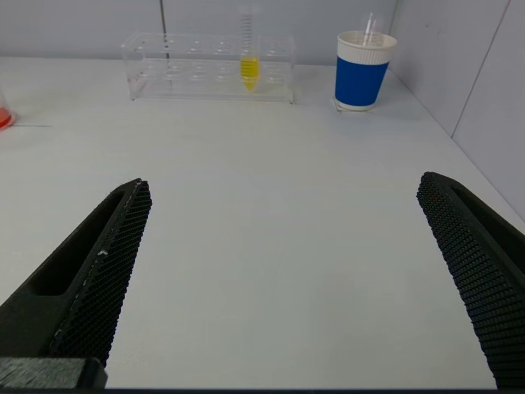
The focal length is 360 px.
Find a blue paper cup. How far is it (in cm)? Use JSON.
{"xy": [362, 59], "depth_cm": 45.2}
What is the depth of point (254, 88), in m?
0.532
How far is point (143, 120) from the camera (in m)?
0.463
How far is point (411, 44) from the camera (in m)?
0.566
